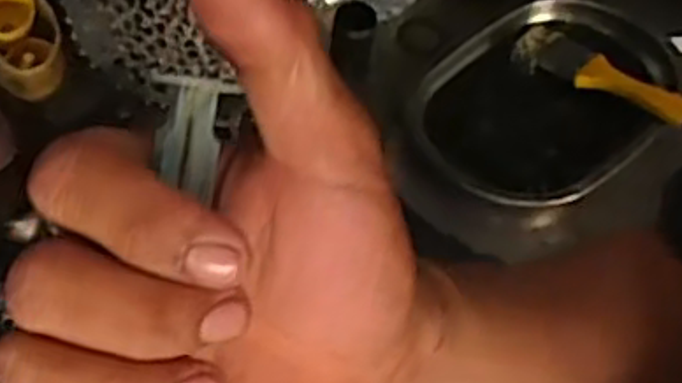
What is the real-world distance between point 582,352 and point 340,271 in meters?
0.142

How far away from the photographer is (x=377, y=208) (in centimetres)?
25.8

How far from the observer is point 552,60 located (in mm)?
790

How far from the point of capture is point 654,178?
2.323ft

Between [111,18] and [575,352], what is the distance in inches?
17.43

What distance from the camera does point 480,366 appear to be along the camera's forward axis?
324 mm

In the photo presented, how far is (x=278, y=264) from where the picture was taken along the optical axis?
0.260 meters

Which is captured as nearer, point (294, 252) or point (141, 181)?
point (141, 181)

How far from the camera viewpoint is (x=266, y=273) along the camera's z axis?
0.262 meters

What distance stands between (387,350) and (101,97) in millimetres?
489

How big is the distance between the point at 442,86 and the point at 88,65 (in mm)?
267

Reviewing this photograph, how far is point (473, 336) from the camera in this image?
318 millimetres

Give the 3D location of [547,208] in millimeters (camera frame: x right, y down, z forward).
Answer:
(143, 12, 722)

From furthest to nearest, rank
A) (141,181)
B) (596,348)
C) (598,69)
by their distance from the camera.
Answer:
1. (598,69)
2. (596,348)
3. (141,181)

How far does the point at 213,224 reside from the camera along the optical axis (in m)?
0.222

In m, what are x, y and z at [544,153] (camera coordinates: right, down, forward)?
(0.144, -0.027, 0.740)

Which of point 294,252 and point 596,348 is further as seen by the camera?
point 596,348

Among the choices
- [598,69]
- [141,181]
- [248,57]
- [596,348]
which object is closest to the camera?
[141,181]

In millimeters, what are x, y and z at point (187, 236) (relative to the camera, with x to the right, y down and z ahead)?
(-34, 10, 220)

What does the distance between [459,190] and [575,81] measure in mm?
137

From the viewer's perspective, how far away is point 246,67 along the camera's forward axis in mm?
247

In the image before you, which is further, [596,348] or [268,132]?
[596,348]

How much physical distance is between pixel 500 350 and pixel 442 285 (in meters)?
0.036
